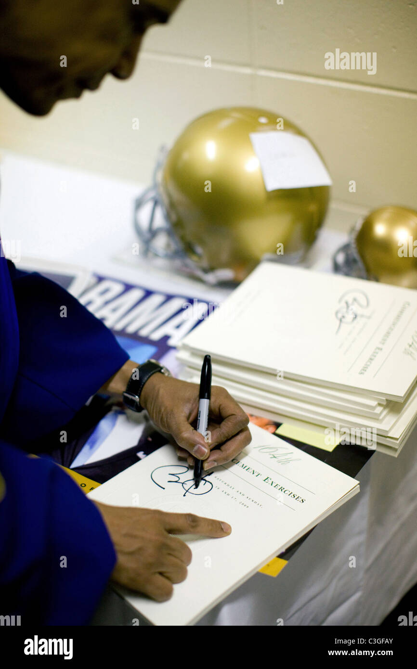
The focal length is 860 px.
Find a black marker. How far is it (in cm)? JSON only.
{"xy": [203, 413], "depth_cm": 87.7}
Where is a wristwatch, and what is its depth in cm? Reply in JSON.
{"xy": [140, 382], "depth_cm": 94.7}
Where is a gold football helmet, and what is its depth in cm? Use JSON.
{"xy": [227, 200], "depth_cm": 109.1}
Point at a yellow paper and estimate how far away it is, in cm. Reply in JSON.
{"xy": [305, 436], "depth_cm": 92.1}
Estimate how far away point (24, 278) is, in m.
0.95
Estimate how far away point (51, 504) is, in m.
0.76
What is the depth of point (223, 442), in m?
0.88
